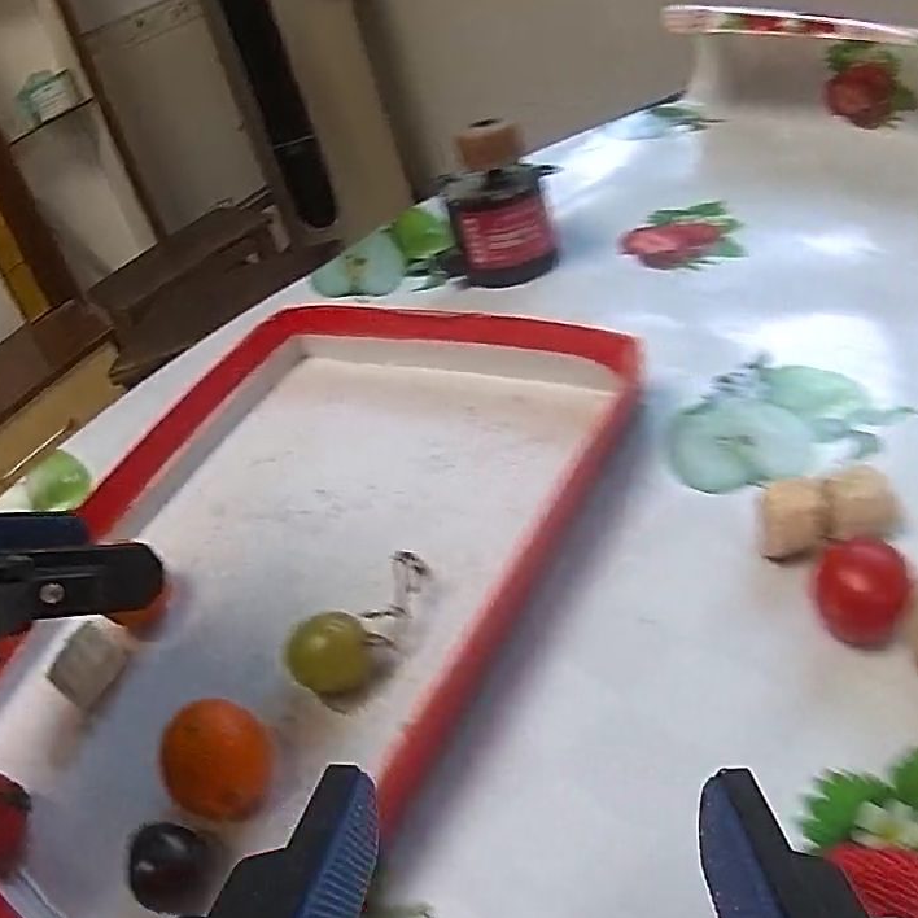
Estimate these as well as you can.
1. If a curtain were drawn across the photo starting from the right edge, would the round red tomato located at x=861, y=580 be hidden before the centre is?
yes
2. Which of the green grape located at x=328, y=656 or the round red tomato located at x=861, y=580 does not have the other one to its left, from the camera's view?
the green grape
